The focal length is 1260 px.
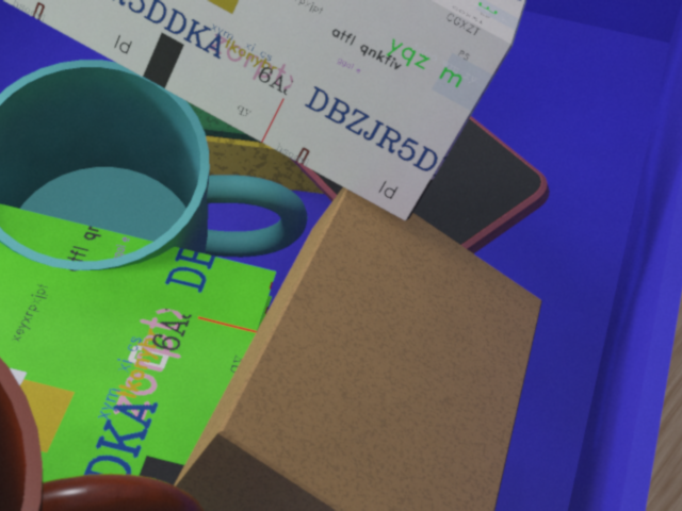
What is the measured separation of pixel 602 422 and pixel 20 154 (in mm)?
233

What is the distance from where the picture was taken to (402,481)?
32.8 centimetres

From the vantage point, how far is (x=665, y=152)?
0.489 meters

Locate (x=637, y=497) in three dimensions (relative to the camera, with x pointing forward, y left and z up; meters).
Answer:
(0.299, -0.070, -0.057)

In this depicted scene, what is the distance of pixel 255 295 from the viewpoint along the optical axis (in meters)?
0.418

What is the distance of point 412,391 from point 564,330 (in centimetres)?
22.0

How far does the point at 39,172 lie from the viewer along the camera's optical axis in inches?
19.50

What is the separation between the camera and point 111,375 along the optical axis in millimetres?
383

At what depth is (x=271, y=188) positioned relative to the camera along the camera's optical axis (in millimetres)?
445

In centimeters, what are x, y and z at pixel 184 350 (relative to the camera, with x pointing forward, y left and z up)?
(39.5, 4.9, -3.0)

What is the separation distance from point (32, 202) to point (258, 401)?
0.216 meters

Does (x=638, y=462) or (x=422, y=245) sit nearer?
(x=638, y=462)

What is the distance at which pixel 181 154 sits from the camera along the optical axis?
474 mm

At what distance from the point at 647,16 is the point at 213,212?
0.284 metres

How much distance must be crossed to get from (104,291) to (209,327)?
0.120 ft

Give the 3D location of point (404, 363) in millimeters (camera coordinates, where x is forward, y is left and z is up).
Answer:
(362, -18, -31)

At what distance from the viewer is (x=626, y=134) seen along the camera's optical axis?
26.06 inches

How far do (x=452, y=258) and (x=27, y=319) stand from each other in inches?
5.40

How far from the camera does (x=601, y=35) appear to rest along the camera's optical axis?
724 millimetres
